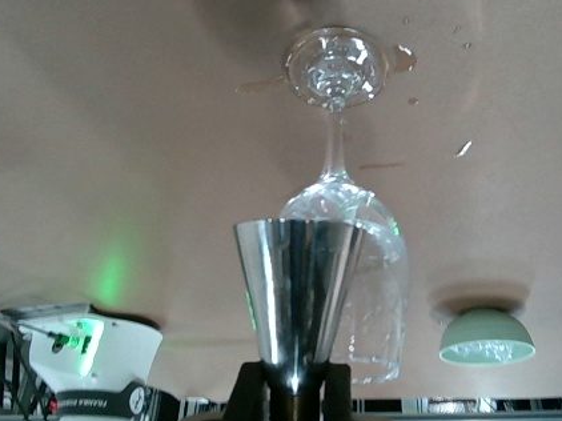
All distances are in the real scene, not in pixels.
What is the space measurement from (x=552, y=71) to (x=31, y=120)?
0.38m

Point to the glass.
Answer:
[362, 268]

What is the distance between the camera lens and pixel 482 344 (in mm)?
699

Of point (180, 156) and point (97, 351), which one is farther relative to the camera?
point (97, 351)

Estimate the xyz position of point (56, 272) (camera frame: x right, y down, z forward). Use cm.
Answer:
(-28.3, 7.9, 67.7)

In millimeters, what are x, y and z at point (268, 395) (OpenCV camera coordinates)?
(-3, 54, 150)

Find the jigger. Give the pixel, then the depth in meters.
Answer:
(296, 293), 0.142 meters

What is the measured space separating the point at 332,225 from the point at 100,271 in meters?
0.58

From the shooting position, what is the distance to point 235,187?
474mm

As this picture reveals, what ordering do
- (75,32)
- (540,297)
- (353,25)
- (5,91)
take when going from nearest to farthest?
(353,25)
(75,32)
(5,91)
(540,297)

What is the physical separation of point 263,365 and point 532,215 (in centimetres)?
41.7

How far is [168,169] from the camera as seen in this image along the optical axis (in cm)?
45.7

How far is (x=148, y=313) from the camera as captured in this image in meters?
0.81

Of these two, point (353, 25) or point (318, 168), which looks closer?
point (353, 25)

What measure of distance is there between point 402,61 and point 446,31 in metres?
0.03

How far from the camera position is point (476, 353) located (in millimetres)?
740

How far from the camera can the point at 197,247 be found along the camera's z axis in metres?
0.59

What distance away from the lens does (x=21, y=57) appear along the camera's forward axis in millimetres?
353

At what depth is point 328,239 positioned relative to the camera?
0.14 meters
